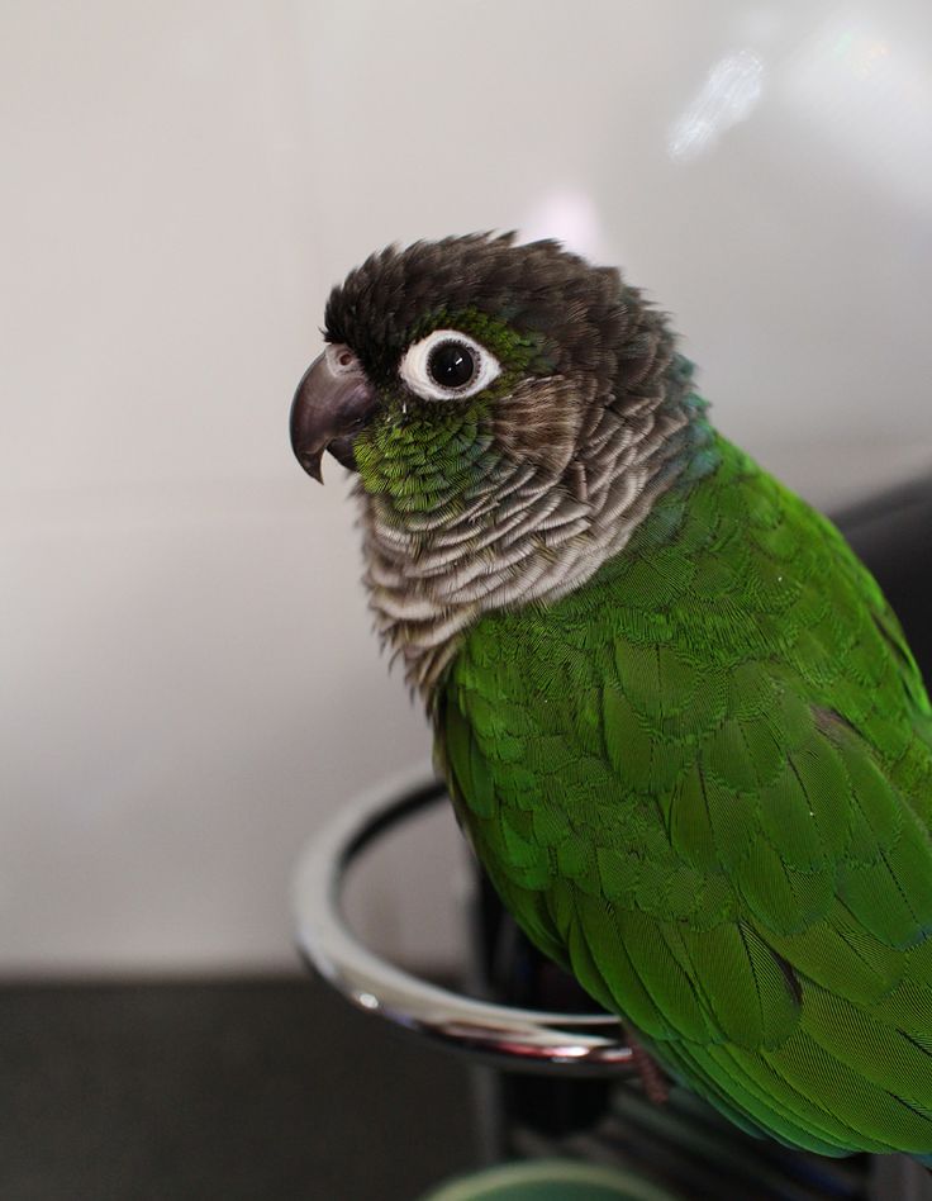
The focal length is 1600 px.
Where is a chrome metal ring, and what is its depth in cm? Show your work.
Location: (415, 993)
Endpoints: (304, 849), (623, 1074)
Apparent span = √((623 - 304)² + (1074 - 849)²) = 390 px
Real span ≈ 7.0 cm
Depth = focal length · real span / apparent span = 1600 · 7.0 / 390 = 28.7 cm
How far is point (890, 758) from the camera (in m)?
0.26
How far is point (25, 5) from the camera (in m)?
0.37
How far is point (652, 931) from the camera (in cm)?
25.9
